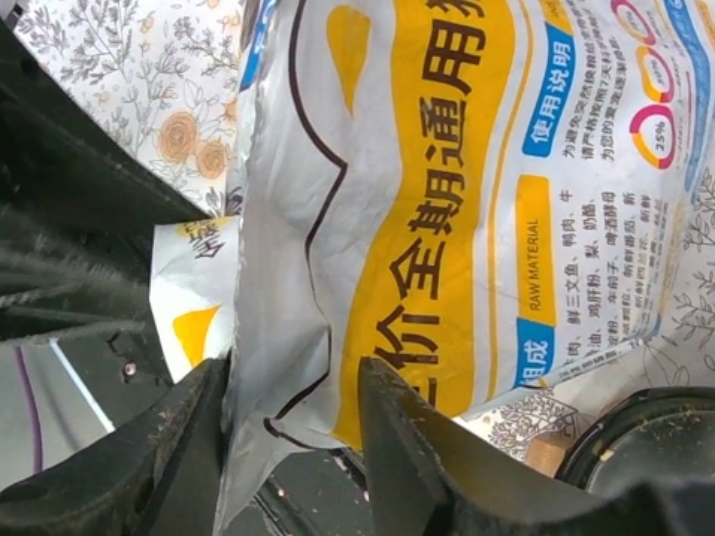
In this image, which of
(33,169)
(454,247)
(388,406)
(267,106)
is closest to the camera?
(388,406)

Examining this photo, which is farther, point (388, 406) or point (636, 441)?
point (636, 441)

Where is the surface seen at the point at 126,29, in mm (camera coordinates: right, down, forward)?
(-190, -195, 518)

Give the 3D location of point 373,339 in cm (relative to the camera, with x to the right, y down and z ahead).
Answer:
(0.4, 1.8, 16.0)

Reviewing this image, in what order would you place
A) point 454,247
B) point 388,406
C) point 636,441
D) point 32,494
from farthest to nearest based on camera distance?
point 636,441
point 454,247
point 388,406
point 32,494

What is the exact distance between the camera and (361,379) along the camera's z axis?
141 millimetres

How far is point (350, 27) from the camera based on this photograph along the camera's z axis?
0.474ft

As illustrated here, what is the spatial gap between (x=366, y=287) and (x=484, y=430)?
0.714 ft

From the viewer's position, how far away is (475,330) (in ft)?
0.572

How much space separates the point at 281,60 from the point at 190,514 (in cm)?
8.8

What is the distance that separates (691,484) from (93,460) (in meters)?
0.073

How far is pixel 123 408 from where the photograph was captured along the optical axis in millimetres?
460

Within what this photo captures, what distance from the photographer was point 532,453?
0.297 metres

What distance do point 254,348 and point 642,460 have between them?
0.222 metres

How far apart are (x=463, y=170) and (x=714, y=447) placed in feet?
0.629

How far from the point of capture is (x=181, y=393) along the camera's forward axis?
115 millimetres

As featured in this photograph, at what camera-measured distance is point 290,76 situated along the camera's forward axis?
13.4 centimetres

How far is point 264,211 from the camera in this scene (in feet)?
0.447

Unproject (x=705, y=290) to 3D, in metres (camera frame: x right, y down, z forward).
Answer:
(0.159, 0.011, 0.312)

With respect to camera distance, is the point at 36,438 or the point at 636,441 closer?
the point at 636,441

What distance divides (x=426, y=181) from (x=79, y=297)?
0.112 metres

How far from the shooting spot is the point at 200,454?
0.351ft

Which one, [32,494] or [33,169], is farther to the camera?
[33,169]
